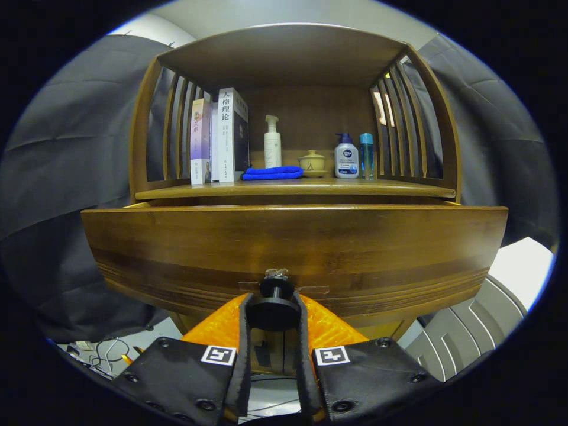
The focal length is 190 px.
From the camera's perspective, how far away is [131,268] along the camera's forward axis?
165 mm

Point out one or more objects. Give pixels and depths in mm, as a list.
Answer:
- white-and-blue pump bottle (346, 156): 459 mm
- small lidded cup (312, 162): 471 mm
- white pump bottle (272, 142): 459 mm
- folded blue cloth (272, 173): 424 mm
- countertop (297, 189): 242 mm

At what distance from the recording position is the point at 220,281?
0.15m

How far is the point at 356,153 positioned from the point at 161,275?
49.8 centimetres

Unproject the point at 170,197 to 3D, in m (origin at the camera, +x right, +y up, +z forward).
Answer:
(-0.178, 0.030, 0.269)

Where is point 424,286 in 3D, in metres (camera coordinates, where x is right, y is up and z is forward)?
(0.138, -0.079, 0.139)

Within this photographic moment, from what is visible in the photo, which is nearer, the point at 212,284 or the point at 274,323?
the point at 274,323

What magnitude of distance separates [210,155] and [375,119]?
1.643 ft

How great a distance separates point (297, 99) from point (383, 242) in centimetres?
58.7

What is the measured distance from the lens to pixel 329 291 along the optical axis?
146 mm

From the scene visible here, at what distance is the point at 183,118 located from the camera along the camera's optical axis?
386 millimetres

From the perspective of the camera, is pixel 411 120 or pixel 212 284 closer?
pixel 212 284

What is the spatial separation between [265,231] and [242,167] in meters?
0.38

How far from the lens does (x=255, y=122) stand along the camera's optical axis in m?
0.55

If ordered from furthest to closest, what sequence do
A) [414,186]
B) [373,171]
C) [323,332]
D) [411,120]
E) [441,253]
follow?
[373,171]
[411,120]
[414,186]
[441,253]
[323,332]

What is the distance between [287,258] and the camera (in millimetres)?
142

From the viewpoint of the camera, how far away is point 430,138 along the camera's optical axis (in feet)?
0.86

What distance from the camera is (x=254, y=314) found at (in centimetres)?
10.6
